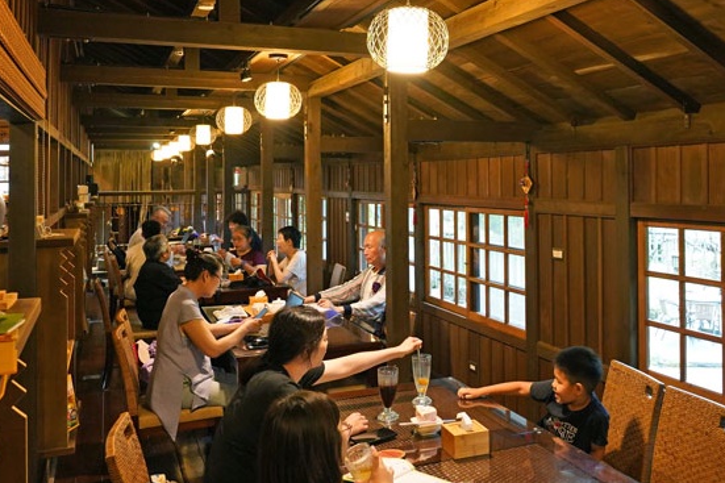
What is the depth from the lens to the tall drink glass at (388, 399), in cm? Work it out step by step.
Edge pixels: (388, 363), (388, 428)
True size parallel to the image plane: about 25.7 cm
Size in the image = 428 - 363 = 65 px
Focal length: about 690 px
Distance from the camera = focal length * true size / size in the image = 690 * 25.7 / 65 = 272.8 cm
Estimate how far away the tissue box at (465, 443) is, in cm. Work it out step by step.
Edge pixels: (441, 441), (490, 441)
True size parallel to the image plane: about 18.1 cm
Size in the image = 490 - 441 = 49 px
Distance from the camera = focal length * true size / size in the image = 690 * 18.1 / 49 = 254.9 cm
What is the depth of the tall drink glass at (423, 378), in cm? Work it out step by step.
Edge pixels: (421, 351), (421, 405)
True size parallel to the image plane: about 22.4 cm
Size in the image = 405 - 351 = 54 px
Distance from the camera = focal length * true size / size in the image = 690 * 22.4 / 54 = 286.2 cm
